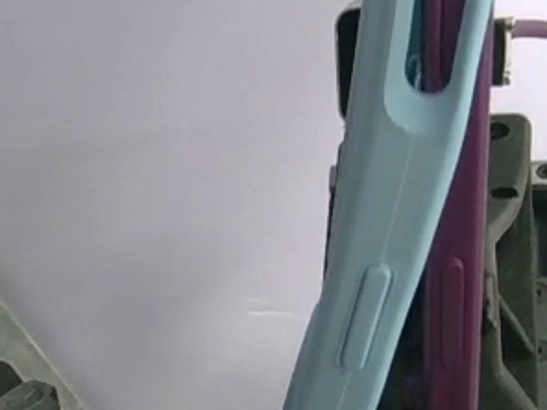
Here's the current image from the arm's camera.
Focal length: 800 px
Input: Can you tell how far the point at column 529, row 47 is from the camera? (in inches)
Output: Roughly 30.3 inches.
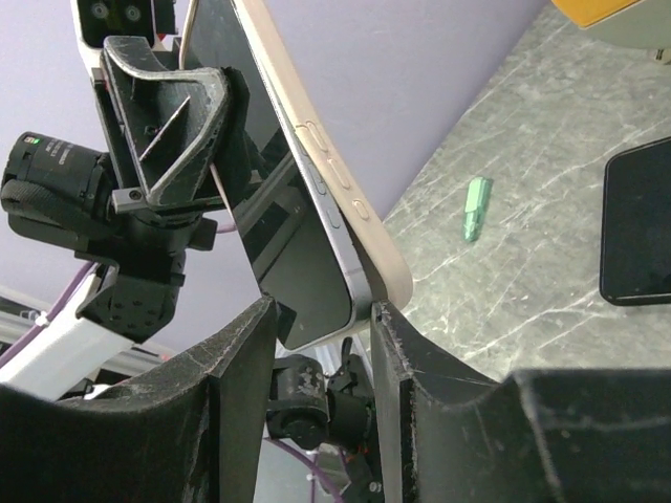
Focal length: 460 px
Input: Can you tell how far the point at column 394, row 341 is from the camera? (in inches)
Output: Roughly 4.0 inches.
